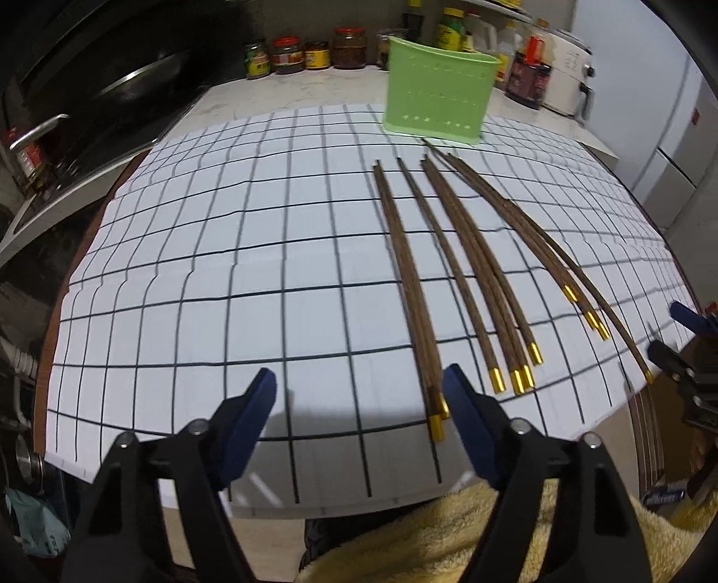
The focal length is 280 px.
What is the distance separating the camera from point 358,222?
221 millimetres

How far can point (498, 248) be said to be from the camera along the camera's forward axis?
0.701ft

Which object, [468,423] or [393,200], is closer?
[468,423]

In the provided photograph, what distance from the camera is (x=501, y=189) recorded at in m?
0.263

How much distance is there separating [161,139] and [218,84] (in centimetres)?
40.3

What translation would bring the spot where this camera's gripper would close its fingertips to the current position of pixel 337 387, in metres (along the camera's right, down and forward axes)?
(-0.012, 0.014, 0.024)

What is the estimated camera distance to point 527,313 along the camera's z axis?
0.182 m

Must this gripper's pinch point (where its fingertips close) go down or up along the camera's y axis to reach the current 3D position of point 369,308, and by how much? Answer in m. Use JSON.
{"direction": "up", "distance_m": 0.031}

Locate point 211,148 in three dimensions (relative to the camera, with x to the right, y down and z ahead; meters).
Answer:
(-0.203, -0.214, 0.300)

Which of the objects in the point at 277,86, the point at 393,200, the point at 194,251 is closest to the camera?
the point at 194,251

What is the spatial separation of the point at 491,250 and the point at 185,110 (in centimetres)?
68.7

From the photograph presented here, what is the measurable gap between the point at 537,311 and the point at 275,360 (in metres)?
0.194

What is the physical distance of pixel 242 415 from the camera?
0.252 ft

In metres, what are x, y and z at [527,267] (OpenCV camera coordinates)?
(0.146, -0.030, 0.204)

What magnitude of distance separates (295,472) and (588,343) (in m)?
0.237

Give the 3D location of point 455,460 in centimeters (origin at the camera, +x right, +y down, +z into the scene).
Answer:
(5.6, 9.1, 13.3)

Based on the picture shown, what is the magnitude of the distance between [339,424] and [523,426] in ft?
0.336

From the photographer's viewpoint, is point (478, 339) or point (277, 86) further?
point (277, 86)

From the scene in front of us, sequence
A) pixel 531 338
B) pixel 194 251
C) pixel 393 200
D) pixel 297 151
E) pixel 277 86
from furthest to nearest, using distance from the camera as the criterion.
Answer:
pixel 277 86, pixel 297 151, pixel 393 200, pixel 194 251, pixel 531 338

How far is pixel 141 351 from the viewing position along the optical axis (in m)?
0.156

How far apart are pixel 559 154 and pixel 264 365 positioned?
554mm

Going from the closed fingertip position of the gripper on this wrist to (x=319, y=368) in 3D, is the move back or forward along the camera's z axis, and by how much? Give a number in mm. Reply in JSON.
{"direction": "forward", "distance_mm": 30}

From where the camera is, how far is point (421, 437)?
0.141m

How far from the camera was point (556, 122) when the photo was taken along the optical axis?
1.592 feet

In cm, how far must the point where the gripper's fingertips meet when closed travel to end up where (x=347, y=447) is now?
4.6

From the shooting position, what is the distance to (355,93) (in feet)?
1.395

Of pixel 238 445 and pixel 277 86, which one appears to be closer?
pixel 238 445
